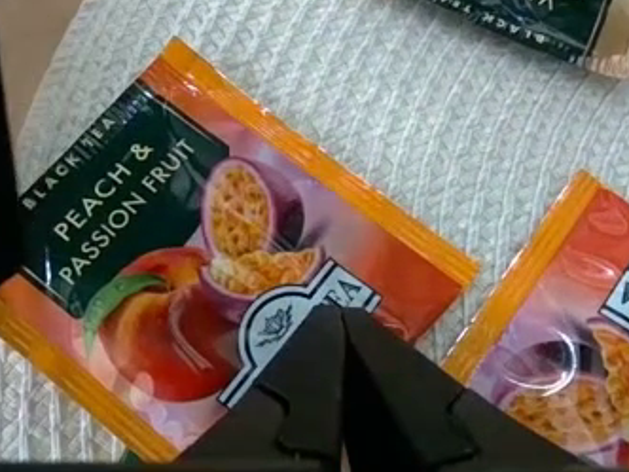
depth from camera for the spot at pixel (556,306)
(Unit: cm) 10.6 cm.
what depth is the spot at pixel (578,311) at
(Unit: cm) 10.6 cm.
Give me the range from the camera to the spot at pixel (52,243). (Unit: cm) 10.4 cm.
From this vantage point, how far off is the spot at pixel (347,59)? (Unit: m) 0.118 m.
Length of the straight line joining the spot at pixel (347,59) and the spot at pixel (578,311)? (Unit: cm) 6.2 cm.
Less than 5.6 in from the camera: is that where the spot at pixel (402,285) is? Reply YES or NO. YES.
